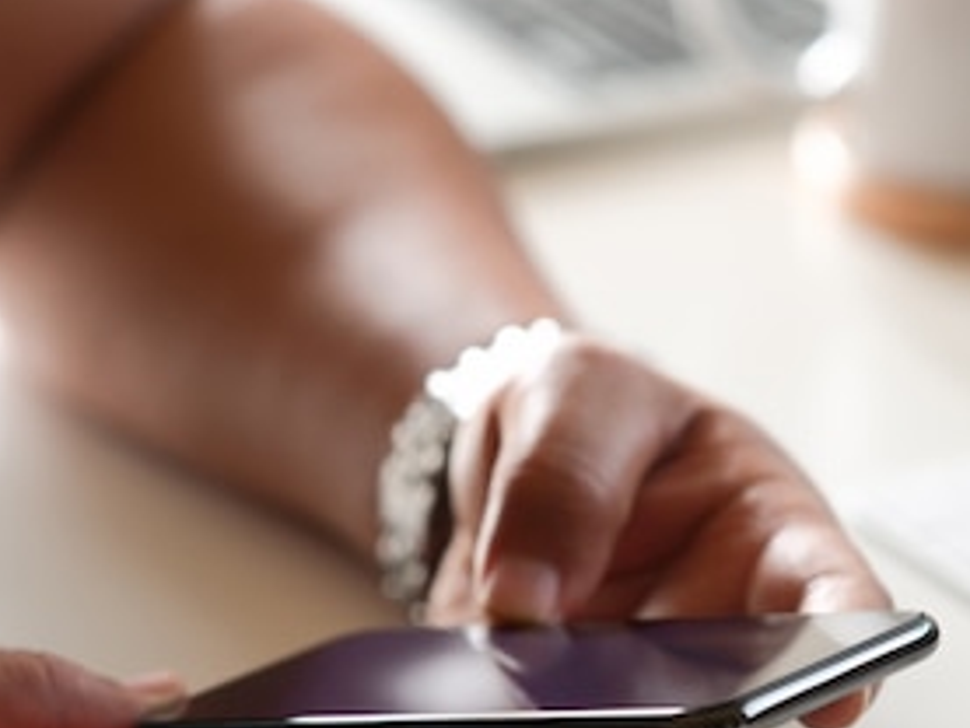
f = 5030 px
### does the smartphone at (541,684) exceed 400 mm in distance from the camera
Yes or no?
Yes

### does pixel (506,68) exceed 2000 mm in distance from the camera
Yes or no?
No

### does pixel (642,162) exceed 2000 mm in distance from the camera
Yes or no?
No

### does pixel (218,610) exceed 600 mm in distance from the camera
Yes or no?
Yes

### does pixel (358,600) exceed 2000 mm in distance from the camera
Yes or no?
No

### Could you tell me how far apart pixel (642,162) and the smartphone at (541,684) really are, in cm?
32.9 cm

